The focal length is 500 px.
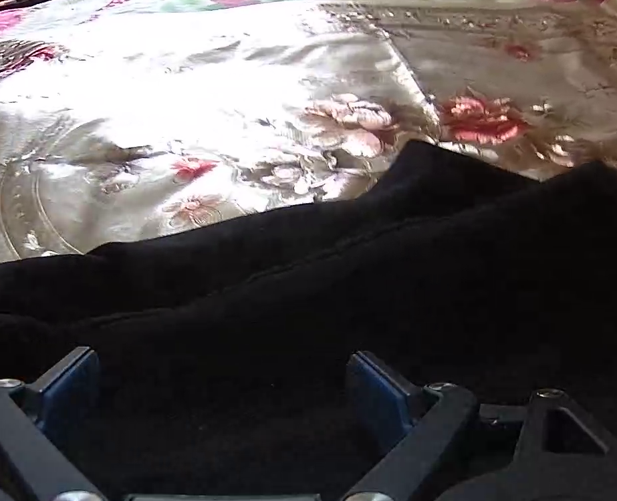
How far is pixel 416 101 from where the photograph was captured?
1.494 feet

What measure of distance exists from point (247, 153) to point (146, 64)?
0.259 m

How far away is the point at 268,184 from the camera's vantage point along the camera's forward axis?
1.067 feet

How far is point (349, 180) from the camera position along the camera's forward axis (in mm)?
336

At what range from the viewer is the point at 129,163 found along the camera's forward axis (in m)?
0.341

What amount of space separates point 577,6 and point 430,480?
1.000 meters

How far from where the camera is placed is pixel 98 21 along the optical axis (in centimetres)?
73.4

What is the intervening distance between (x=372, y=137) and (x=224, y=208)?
0.155 m

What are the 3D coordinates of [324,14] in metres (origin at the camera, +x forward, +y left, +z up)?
(0.704, -0.035, 0.358)

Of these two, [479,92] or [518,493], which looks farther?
[479,92]

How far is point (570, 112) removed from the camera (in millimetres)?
455

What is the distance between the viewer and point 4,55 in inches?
24.52

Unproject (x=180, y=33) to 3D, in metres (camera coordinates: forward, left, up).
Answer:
(0.637, 0.170, 0.306)

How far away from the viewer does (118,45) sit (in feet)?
1.931

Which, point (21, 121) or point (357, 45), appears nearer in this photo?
point (21, 121)

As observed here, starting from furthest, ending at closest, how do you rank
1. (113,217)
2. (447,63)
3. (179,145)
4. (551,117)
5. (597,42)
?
(597,42)
(447,63)
(551,117)
(179,145)
(113,217)

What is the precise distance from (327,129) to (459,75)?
0.712 feet
